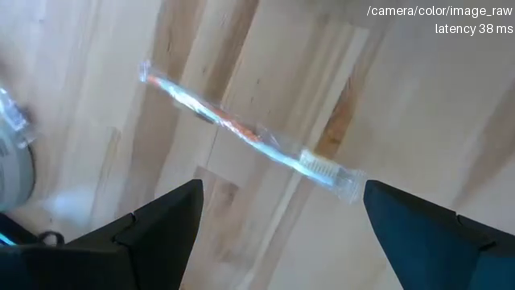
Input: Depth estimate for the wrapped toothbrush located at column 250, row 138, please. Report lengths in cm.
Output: 21.9
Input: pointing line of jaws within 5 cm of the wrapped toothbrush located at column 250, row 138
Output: yep
